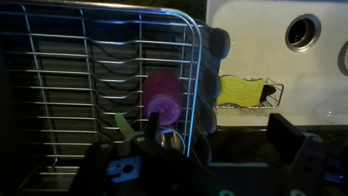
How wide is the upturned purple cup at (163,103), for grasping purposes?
Probably around 6.5 centimeters.
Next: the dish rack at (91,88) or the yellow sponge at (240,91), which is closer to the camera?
The dish rack is nearer.
